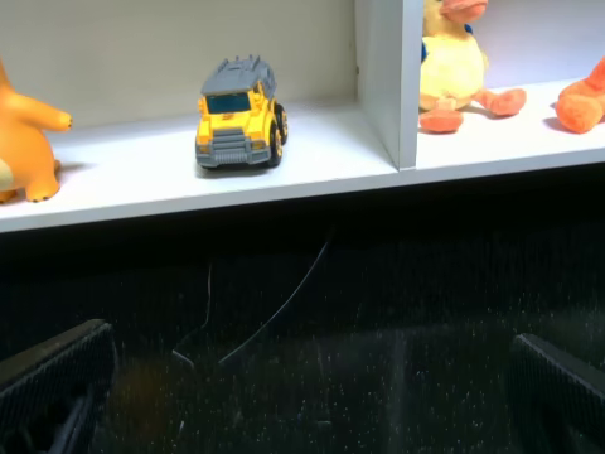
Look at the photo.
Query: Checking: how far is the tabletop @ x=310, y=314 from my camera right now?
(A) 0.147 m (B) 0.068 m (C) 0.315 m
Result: C
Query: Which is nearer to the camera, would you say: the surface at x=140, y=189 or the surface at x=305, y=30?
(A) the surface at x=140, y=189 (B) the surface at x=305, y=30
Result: A
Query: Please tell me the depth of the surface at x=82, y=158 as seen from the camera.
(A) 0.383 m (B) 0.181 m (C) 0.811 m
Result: A
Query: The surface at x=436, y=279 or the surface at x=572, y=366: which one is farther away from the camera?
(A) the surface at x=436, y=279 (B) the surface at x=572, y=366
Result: A
